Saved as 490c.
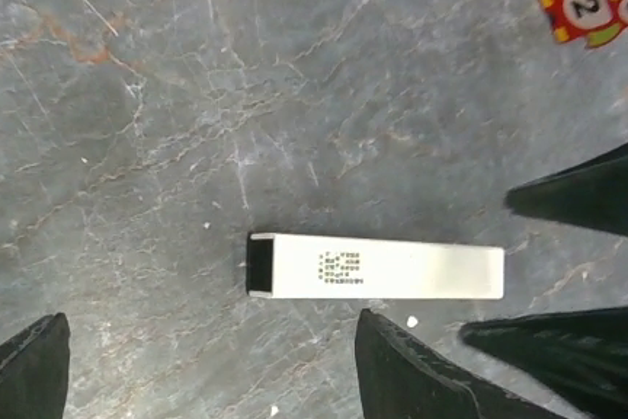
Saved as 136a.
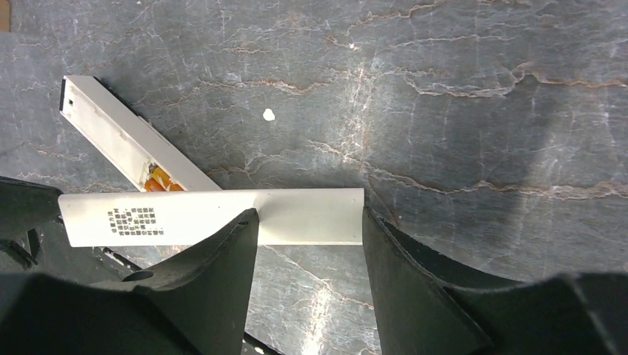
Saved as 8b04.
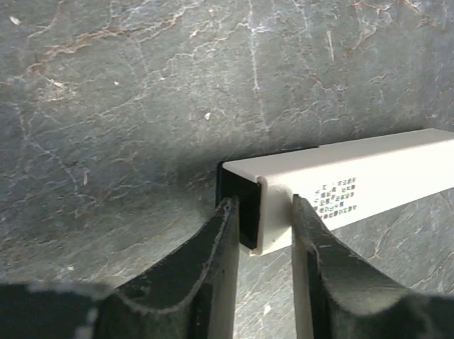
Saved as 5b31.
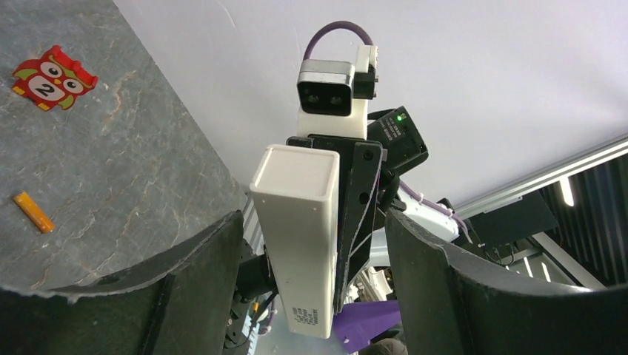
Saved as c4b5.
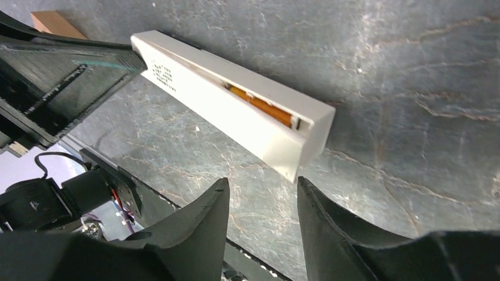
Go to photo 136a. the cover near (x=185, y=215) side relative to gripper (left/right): left
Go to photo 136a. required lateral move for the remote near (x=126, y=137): left
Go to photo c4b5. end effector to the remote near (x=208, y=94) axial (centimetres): 4.1
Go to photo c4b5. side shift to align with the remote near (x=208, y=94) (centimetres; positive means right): -3.1
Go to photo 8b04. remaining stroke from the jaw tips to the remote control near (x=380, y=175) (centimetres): 2.9
